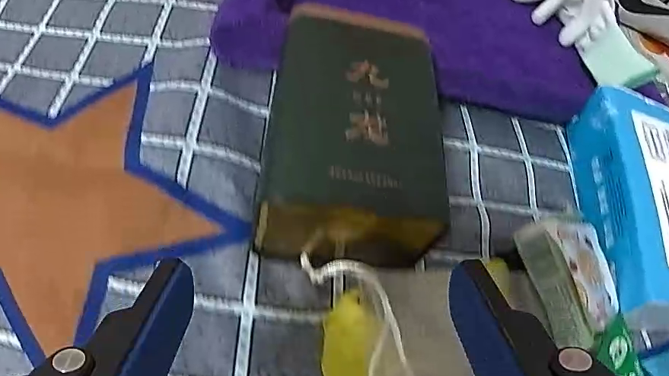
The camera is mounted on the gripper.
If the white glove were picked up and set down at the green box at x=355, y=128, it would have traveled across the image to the left.
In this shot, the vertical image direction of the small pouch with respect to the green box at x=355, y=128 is down.
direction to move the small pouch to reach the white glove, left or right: right
